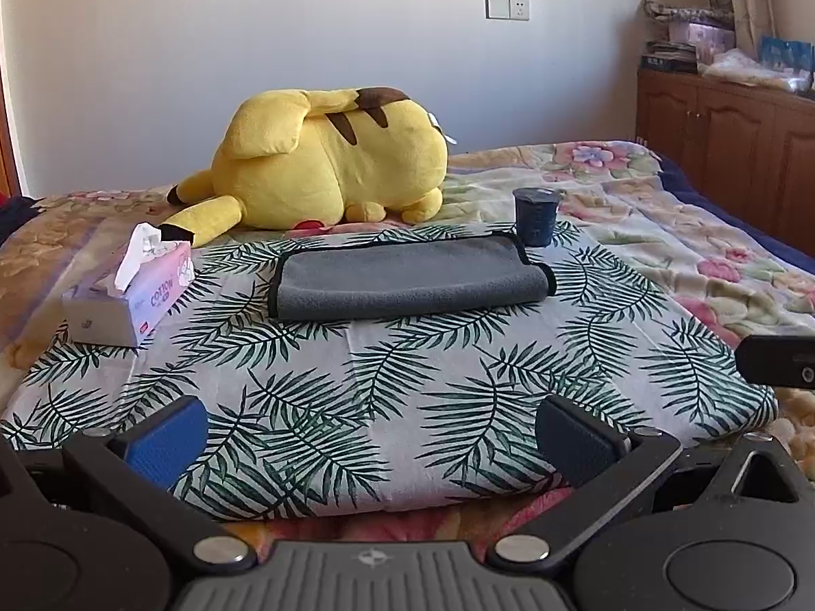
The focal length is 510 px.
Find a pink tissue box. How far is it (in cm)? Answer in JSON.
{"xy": [131, 298], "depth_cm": 43.9}
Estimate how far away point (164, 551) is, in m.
0.060
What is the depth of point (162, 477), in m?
0.105
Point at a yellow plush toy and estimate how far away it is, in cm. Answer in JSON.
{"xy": [330, 168], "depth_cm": 77.8}
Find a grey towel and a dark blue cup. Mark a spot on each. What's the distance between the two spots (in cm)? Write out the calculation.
Grey towel: at (408, 274), depth ≈ 56.0 cm
Dark blue cup: at (535, 216), depth ≈ 63.4 cm
Gap across the image ≈ 18.7 cm
Depth gap = 63.4 - 56.0 = 7.4 cm
Straight-line distance = √(gap across the image² + depth gap²) = √(18.7² + 7.4²) = 20.1 cm
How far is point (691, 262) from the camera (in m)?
0.636
